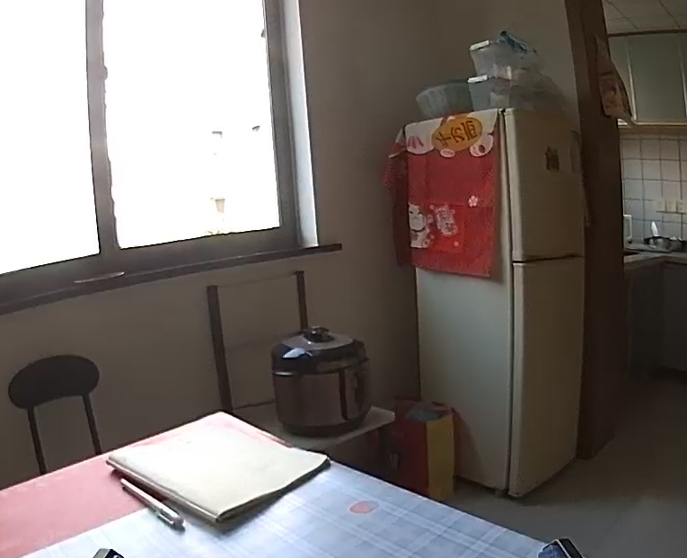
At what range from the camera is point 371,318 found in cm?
210.7

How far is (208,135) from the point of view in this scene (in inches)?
72.29

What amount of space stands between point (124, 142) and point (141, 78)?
0.753 feet

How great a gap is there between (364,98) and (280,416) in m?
1.261

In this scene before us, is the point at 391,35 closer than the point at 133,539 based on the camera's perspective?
No

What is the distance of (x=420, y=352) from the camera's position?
2.087 meters

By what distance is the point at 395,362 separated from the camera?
2186 mm

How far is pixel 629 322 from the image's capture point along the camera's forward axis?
290.5 cm

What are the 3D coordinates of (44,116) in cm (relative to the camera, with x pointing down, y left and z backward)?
(-52.9, 86.1, -143.5)

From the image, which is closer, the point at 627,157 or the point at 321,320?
the point at 321,320

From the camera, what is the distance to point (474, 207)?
182.1 cm

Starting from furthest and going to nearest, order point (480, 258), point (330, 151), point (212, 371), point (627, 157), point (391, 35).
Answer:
point (627, 157) → point (391, 35) → point (330, 151) → point (480, 258) → point (212, 371)

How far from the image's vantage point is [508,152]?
1706 millimetres

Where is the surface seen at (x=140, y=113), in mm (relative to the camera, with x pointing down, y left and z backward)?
(-559, 634, -1659)

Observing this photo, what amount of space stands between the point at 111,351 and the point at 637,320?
282.0 centimetres

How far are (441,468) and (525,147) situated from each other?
1144 millimetres

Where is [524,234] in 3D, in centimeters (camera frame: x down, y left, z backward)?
(-15.8, -57.1, -171.8)

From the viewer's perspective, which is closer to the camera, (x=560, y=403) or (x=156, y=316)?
(x=156, y=316)

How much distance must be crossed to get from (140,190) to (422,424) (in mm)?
1210

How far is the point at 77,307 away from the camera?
1379mm

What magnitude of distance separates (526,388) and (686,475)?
897 mm

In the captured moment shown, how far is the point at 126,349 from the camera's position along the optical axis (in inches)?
58.10

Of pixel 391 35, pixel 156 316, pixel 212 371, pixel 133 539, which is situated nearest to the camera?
pixel 133 539
